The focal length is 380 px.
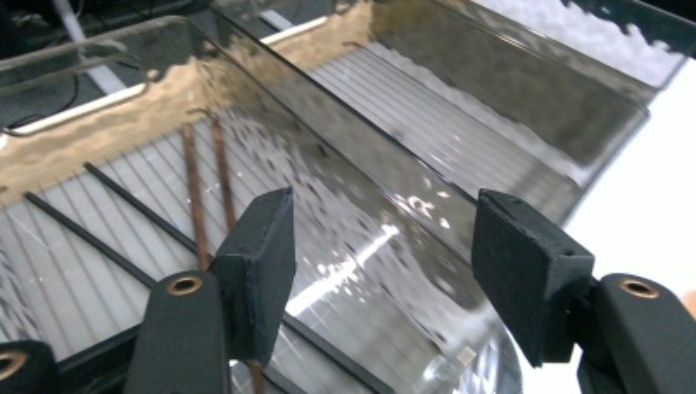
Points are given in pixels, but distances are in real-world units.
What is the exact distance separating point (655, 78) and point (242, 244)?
442 millimetres

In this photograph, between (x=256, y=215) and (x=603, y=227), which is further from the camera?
(x=603, y=227)

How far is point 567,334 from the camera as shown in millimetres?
72

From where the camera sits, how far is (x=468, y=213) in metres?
0.175

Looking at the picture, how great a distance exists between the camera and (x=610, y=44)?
368 millimetres

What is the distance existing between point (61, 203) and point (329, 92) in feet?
0.598

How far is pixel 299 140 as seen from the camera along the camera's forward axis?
0.206 meters

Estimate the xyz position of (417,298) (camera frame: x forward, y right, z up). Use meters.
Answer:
(0.196, 0.036, -0.053)

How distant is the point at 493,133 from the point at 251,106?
202 mm

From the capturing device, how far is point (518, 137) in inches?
12.26

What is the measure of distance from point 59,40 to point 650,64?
5.873 feet

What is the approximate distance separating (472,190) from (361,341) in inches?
5.50

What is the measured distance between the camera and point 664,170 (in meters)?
0.314

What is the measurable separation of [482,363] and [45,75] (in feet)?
0.963

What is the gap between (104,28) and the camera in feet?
4.872

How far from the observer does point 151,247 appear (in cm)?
22.3

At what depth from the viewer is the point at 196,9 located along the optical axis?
1646 millimetres

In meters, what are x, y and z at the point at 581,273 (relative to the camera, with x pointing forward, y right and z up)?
(0.068, 0.043, -0.014)

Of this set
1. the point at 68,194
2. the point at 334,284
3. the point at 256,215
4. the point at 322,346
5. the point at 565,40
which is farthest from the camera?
the point at 565,40

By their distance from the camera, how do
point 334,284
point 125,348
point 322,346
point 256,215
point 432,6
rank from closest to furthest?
1. point 125,348
2. point 256,215
3. point 322,346
4. point 334,284
5. point 432,6

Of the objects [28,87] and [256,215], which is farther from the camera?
[28,87]

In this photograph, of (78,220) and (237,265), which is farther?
(78,220)

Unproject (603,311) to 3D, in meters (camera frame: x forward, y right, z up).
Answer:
(0.062, 0.043, -0.019)
